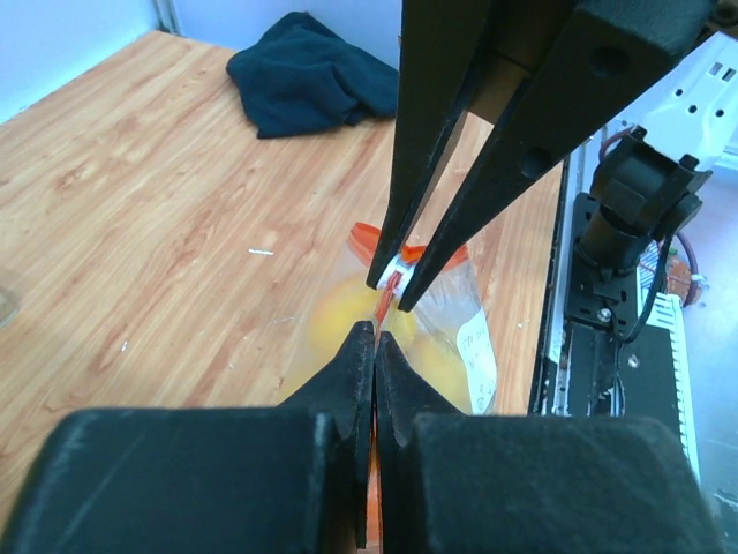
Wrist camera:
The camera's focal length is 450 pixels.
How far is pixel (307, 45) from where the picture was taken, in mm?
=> 629 millimetres
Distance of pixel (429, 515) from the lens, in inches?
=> 1.2 inches
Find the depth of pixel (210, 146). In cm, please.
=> 57.7 centimetres
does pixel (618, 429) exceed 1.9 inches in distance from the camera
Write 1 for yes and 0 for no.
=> 0
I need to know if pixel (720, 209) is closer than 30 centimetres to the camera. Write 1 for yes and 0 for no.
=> 0
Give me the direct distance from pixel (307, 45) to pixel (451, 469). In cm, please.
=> 69.6 centimetres
